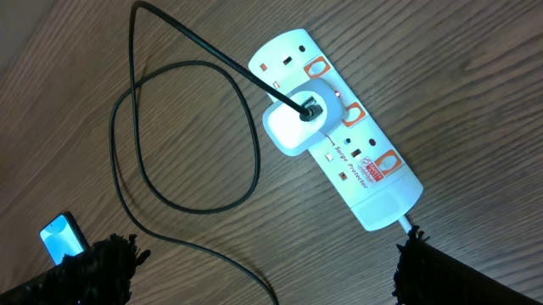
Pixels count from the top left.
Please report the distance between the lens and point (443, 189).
~25.8 cm
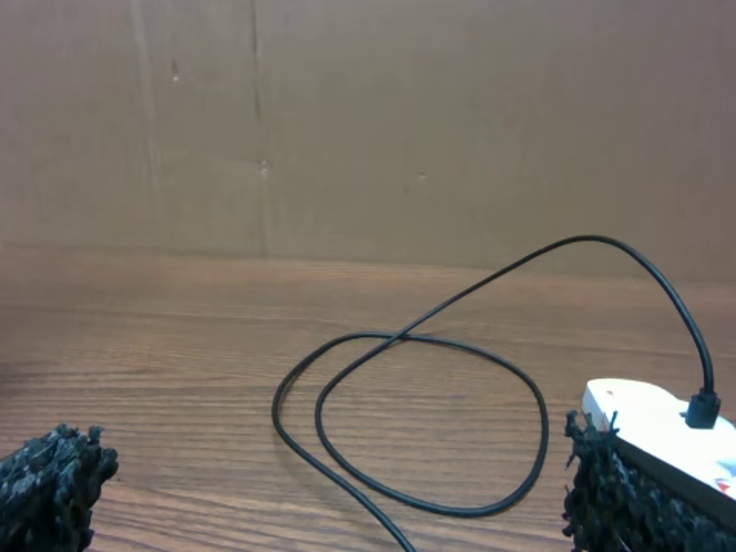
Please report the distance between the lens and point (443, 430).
~36.7 cm
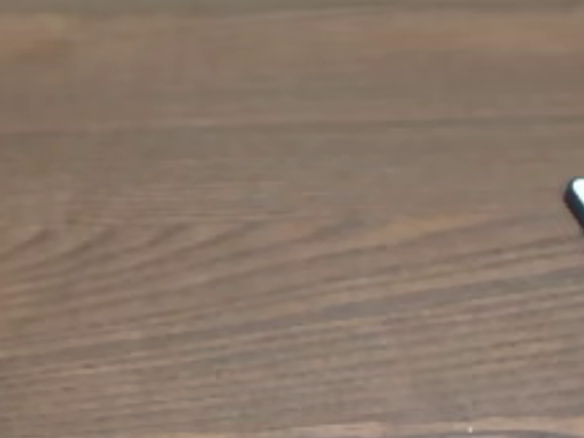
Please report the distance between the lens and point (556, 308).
~37.4 cm
